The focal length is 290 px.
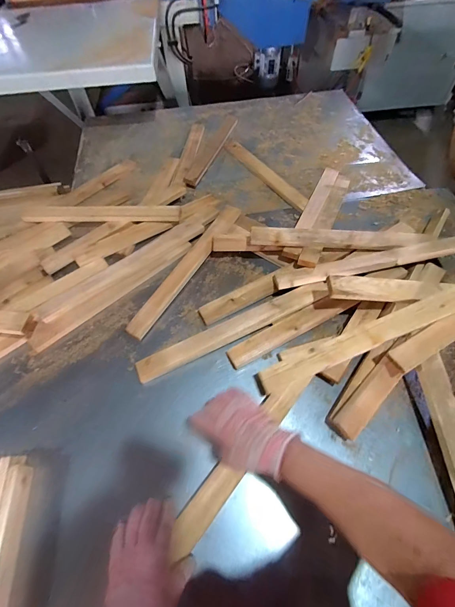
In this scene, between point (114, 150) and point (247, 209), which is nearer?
point (247, 209)

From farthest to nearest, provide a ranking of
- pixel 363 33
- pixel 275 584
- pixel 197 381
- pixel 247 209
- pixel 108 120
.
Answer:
pixel 363 33
pixel 108 120
pixel 247 209
pixel 197 381
pixel 275 584

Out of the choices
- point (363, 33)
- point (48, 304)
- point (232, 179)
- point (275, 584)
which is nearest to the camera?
point (275, 584)

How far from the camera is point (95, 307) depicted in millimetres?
778

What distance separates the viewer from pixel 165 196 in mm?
1039

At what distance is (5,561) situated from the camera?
0.49m

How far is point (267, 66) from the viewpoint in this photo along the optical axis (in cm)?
218.6

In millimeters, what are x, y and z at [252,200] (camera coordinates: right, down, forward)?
(87, -360, 1005)

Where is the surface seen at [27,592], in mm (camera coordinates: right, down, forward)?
(-347, 501, 500)

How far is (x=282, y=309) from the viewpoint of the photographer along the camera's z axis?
2.383 ft

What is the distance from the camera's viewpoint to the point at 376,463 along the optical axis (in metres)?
0.58

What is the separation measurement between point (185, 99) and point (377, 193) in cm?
155.4

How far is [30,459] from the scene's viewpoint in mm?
596

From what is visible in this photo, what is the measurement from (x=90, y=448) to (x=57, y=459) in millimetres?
67

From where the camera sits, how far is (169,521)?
487mm

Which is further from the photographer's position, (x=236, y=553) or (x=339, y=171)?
(x=339, y=171)

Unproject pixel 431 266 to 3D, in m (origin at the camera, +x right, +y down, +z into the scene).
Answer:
(0.551, -0.100, 0.782)

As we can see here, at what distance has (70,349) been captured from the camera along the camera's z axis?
732 mm

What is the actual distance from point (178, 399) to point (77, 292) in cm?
40.1

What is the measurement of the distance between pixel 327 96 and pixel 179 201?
1.14 metres

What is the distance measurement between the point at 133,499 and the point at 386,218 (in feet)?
3.47

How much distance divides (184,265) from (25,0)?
2125mm

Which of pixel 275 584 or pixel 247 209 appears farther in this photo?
pixel 247 209
